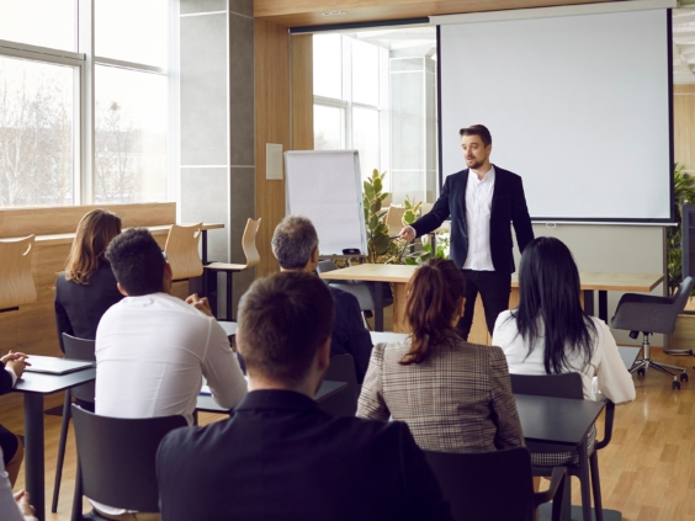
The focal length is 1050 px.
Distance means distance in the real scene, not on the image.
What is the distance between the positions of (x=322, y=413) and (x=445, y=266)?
124 cm

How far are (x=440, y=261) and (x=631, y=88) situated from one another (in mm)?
5558

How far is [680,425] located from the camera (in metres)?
5.87

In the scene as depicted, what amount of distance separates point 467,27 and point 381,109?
8.06ft

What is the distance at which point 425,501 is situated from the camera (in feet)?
5.15

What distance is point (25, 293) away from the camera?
18.8 ft

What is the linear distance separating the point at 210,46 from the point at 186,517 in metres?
7.34

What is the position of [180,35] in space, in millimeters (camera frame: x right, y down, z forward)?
(-1405, -1902, 8769)

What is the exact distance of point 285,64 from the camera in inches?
368

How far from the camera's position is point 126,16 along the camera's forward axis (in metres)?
8.31

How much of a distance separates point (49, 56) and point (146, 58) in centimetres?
129

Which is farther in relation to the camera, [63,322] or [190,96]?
[190,96]

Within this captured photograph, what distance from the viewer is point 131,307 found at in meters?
2.88

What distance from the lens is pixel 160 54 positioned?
28.9ft

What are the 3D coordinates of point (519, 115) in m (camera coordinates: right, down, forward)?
(1.30, -1.12, 8.29)

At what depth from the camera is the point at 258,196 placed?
9.11m

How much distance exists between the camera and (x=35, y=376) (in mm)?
3289

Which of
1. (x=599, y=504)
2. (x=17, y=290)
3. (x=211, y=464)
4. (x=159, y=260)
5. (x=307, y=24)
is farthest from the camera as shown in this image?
(x=307, y=24)

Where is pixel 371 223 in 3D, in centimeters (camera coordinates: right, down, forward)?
(20, -33, 938)

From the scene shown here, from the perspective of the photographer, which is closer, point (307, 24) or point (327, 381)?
point (327, 381)

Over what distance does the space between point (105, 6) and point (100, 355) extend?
5.76 m

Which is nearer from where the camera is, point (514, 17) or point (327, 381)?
point (327, 381)

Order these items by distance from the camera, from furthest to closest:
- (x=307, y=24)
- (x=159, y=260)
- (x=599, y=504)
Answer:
(x=307, y=24) → (x=599, y=504) → (x=159, y=260)
